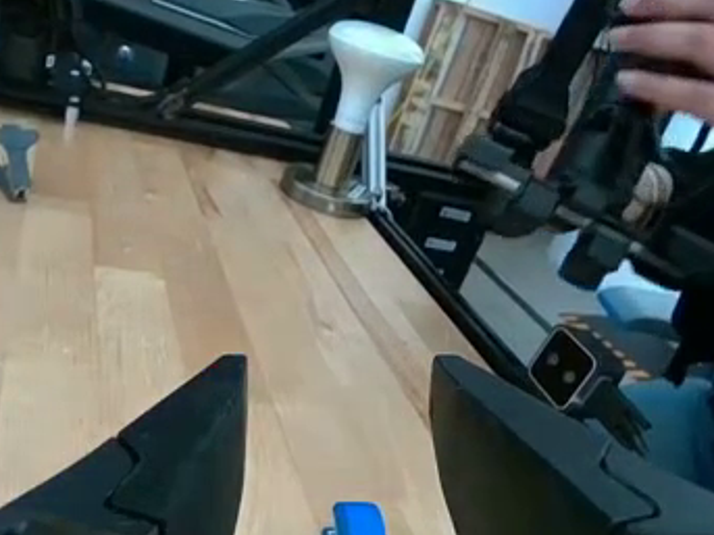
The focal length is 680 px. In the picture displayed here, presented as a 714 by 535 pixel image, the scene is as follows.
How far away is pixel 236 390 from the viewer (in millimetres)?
90

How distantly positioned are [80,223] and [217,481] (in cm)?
44.4

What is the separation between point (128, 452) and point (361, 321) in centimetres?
43.2

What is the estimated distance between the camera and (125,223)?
50.2 cm

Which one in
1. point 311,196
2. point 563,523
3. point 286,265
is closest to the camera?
point 563,523

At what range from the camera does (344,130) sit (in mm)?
670

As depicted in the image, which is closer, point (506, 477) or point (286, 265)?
point (506, 477)

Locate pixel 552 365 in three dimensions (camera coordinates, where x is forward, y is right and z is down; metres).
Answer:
(0.483, 0.132, 0.067)

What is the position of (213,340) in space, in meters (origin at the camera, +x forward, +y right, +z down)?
(0.407, -0.089, 0.045)

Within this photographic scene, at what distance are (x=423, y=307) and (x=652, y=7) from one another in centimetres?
27.4

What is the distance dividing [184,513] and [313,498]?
0.273 m

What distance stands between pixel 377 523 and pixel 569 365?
22.6 centimetres

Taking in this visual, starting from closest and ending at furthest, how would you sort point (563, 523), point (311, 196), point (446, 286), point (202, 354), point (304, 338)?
point (563, 523) < point (202, 354) < point (304, 338) < point (446, 286) < point (311, 196)

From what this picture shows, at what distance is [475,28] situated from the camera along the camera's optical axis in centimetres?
364.2

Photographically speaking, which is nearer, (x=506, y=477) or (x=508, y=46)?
(x=506, y=477)

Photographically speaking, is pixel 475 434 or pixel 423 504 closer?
pixel 475 434

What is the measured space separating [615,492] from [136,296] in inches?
15.31

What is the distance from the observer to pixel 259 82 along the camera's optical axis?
0.777 metres

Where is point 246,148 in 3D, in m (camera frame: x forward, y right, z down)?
(0.760, -0.128, -0.135)

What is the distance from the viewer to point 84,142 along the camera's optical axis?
2.045 ft

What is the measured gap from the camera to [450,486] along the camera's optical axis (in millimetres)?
97

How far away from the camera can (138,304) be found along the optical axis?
1.351 ft

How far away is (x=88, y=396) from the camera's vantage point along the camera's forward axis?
0.323 meters
